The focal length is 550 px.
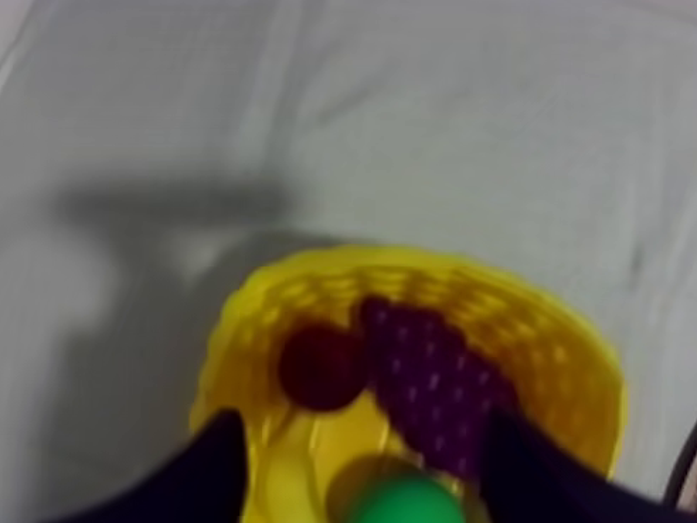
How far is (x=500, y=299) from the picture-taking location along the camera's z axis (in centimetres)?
27.3

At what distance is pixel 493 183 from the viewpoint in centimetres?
36.2

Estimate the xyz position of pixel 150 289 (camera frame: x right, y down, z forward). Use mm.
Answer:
(-138, 20, 366)

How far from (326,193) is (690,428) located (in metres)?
0.31

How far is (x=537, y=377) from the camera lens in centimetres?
29.2

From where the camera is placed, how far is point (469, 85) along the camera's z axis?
379 millimetres

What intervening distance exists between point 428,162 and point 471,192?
0.116 ft

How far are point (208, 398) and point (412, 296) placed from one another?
0.413 feet

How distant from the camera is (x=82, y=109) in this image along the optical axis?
0.39 m

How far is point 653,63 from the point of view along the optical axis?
38.0 cm

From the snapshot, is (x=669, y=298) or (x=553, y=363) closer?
(x=553, y=363)

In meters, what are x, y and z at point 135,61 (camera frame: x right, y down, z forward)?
(-0.171, -0.160, 0.396)

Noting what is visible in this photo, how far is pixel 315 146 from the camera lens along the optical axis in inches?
14.76

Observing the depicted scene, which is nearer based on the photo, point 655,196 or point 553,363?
point 553,363

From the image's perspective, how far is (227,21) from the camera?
0.40 metres

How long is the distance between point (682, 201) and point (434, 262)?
23.1 cm

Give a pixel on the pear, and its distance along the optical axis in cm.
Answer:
(397, 502), 29.8 cm
